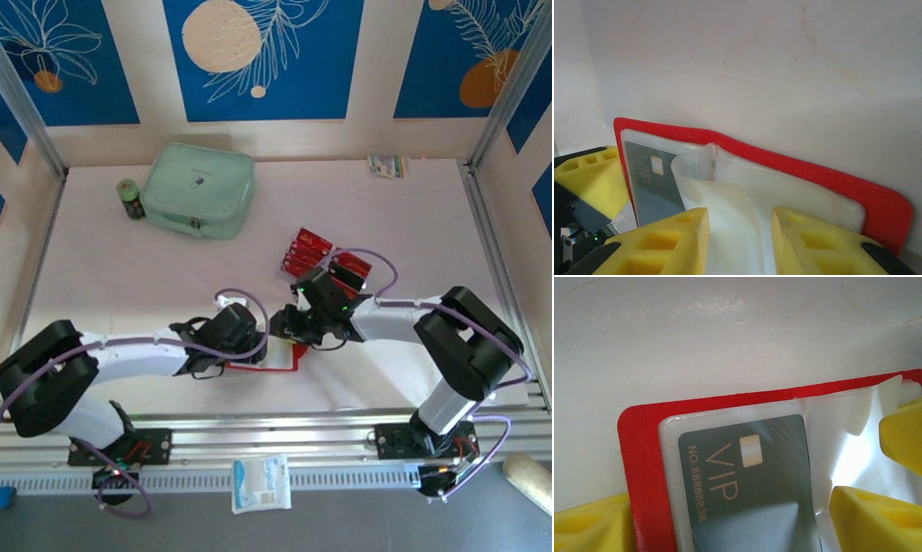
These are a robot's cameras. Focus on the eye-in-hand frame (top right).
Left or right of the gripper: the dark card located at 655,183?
left
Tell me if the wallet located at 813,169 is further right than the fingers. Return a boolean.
true
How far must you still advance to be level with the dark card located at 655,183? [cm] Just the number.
3.5
